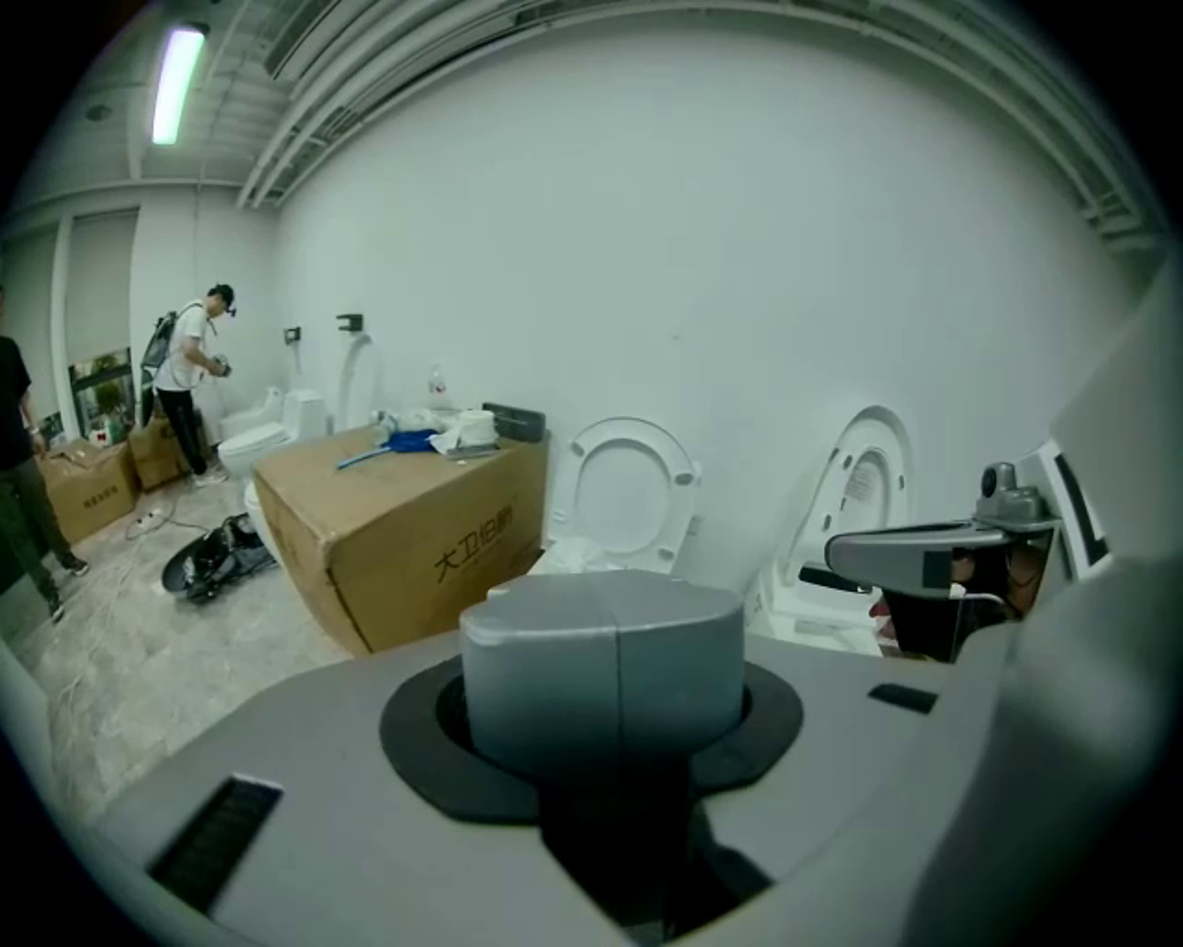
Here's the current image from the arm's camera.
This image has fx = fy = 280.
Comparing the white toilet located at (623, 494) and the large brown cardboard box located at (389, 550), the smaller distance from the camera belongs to the large brown cardboard box.
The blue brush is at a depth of 29.9 inches.
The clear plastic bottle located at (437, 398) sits 41.9 inches from the camera.
